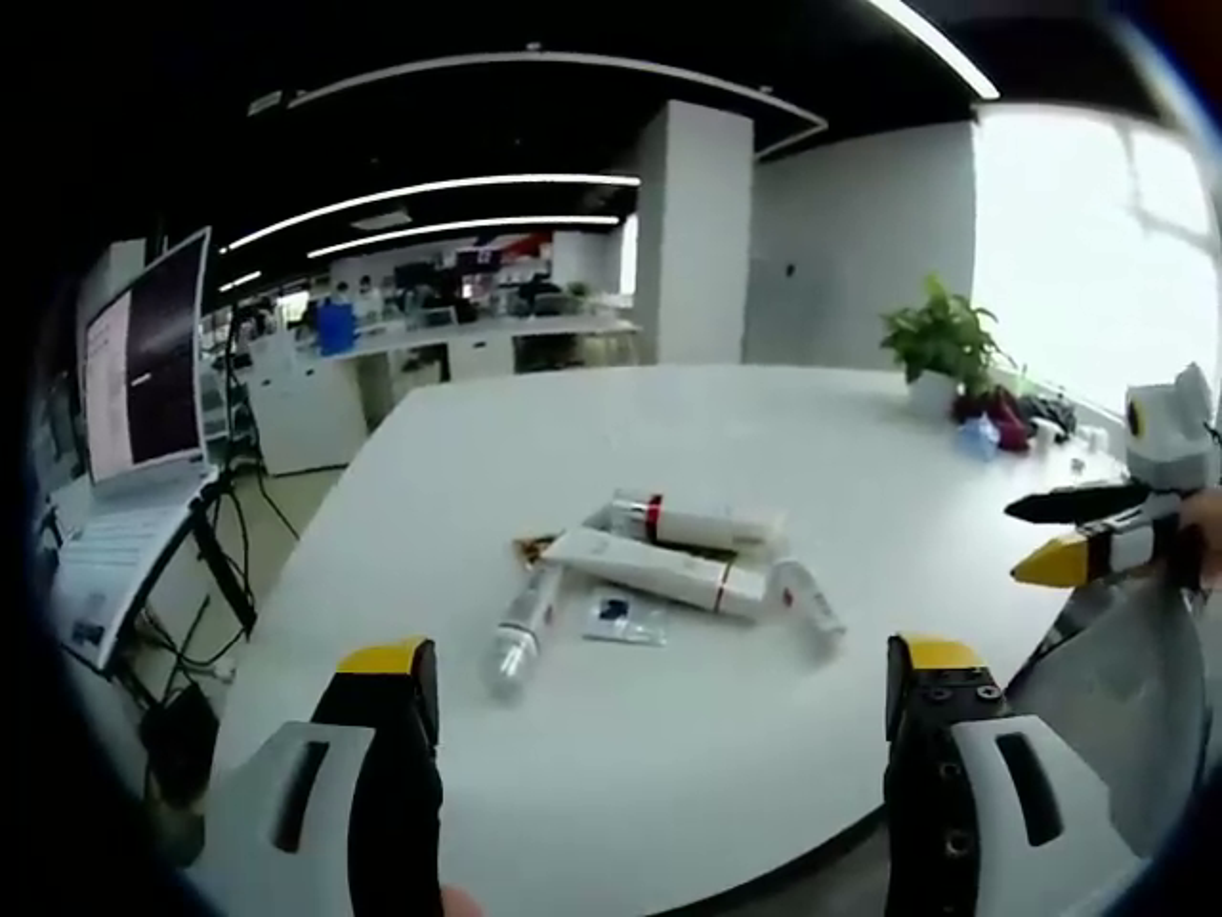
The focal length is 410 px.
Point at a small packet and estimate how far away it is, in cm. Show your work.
Position in the image: (621, 616)
Edges: (589, 612), (665, 621)
Span in pixels = √((665 − 589)² + (621 − 612)²) = 77 px
Physical span ≈ 6.1 cm
Distance = focal length × physical span / span in pixels = 410 × 6.1 / 77 = 32.5 cm
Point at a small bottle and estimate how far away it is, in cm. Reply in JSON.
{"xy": [510, 660], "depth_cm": 23.4}
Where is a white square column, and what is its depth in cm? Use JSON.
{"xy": [694, 151], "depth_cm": 216.2}
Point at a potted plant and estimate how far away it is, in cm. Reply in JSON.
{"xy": [940, 342], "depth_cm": 76.7}
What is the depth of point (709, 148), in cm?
216.7
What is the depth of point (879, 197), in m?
2.010
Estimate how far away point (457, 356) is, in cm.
210.8
